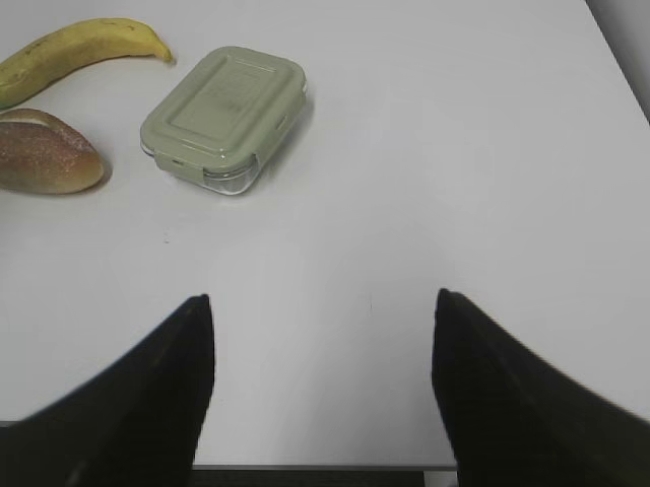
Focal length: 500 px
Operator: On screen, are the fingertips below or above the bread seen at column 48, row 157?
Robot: Below.
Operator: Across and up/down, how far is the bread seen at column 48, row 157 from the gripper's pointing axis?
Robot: Left by 8.4 inches, then down by 1.7 inches.
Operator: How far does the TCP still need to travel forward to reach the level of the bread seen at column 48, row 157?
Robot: About 11.6 inches.
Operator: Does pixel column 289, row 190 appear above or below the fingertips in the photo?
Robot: Above.
